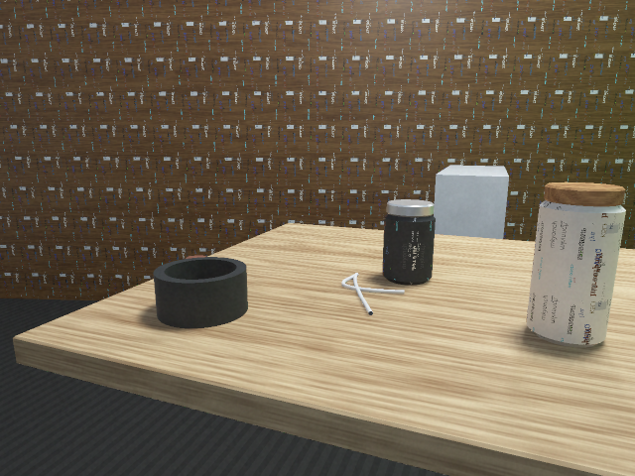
<question>Order pixel 243,297 and the jar at pixel 575,262 by distance to the camera: which is closest?</question>
<answer>jar at pixel 575,262</answer>
<question>Give me the depth of pixel 211,319. (in metres) Number only.</question>
<answer>0.4</answer>
<question>Check: pixel 211,298 nearer than 0.2m to camera? Yes or no?</question>
<answer>no</answer>
